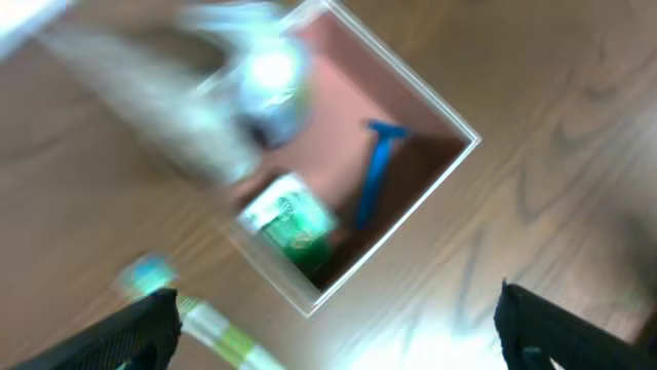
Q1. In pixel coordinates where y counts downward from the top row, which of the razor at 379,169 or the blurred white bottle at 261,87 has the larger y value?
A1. the razor

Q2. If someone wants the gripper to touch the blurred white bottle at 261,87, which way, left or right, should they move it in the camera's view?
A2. left

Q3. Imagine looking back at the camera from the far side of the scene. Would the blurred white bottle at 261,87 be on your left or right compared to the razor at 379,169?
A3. right

